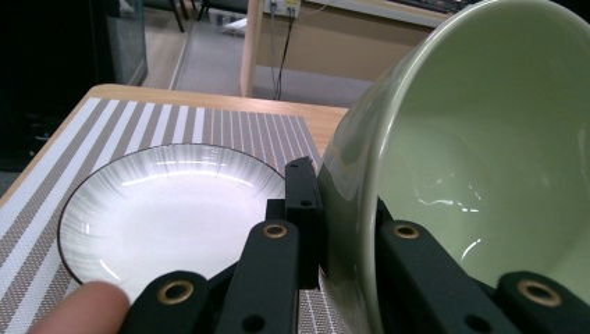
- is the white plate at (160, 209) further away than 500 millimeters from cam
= no
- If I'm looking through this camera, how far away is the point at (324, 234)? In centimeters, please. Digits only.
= 8.6
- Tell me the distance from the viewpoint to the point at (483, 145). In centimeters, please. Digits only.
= 16.3
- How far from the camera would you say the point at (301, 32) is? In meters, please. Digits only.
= 1.528
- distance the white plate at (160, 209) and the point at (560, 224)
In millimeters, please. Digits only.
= 279
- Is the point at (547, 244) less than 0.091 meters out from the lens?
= no
